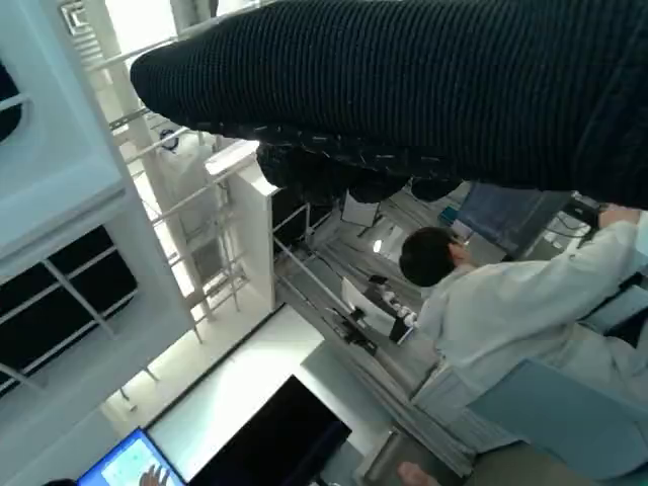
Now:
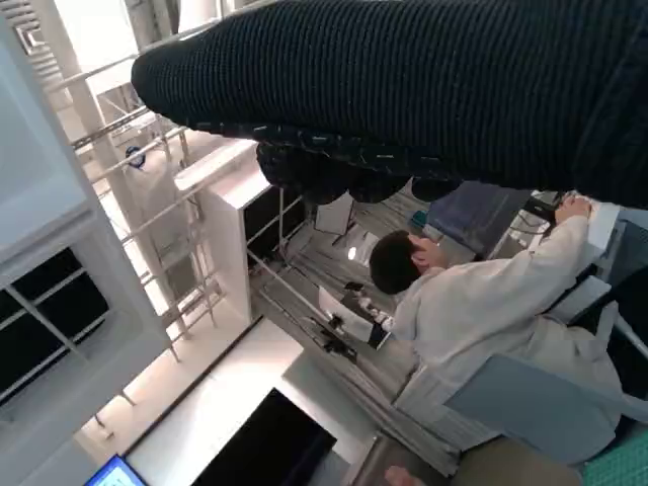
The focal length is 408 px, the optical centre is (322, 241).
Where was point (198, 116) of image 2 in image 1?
on the gripper
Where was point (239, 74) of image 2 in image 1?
on the gripper
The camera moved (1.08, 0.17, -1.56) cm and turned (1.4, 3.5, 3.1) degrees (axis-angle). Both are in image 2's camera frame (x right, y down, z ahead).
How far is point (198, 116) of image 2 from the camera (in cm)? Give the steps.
Same point in image 1: it moves with the camera, so can't triangulate
Depth by eye: about 8.2 cm
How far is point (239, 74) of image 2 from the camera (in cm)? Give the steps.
Same point in image 1: it moves with the camera, so can't triangulate
Depth by eye: about 7.2 cm
